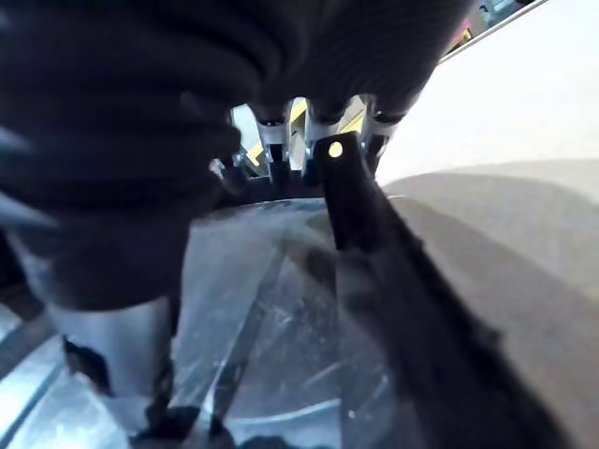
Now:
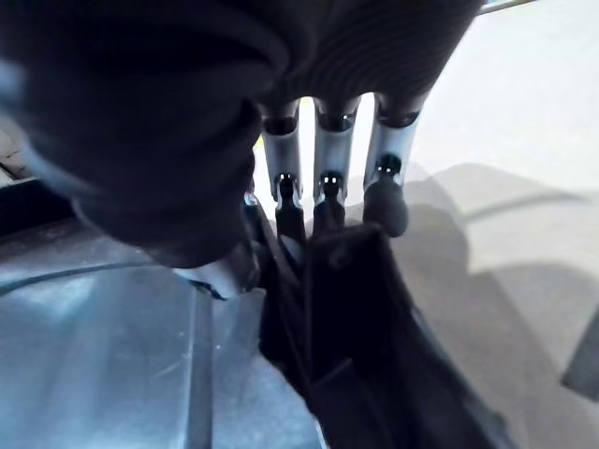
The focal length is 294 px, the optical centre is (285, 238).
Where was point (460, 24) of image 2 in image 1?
on the gripper
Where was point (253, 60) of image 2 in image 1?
on the gripper
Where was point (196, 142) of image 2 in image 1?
on the gripper
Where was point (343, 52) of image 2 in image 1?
on the gripper
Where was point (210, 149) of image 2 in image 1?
on the gripper
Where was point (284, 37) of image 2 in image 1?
on the gripper
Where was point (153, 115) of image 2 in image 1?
on the gripper
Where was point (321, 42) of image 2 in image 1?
on the gripper
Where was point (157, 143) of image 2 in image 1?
on the gripper
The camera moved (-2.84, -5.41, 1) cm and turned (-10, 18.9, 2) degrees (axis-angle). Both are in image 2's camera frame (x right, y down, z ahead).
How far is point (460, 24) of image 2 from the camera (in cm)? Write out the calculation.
Match in image 1: it moves with the camera, so can't triangulate
Depth by eye ≈ 6.5 cm
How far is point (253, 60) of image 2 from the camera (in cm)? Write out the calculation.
Match in image 1: it moves with the camera, so can't triangulate
Depth by eye ≈ 5.0 cm
